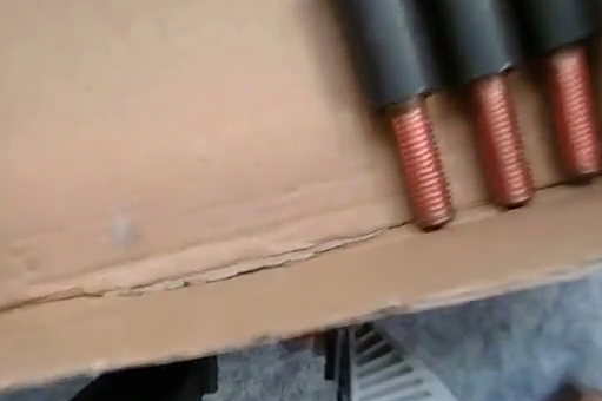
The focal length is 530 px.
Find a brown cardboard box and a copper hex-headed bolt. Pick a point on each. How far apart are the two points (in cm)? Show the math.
Brown cardboard box: pixel (143, 149), depth ~ 12.6 cm
Copper hex-headed bolt: pixel (569, 81), depth ~ 11.8 cm
Gap across the image ~ 9.7 cm
Depth gap = 12.6 - 11.8 = 0.8 cm
Distance = sqrt(gap across the image**2 + depth gap**2) = sqrt(9.7**2 + 0.8**2) = 9.7 cm
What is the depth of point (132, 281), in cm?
12.8
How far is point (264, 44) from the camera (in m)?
0.12
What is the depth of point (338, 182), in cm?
12.7
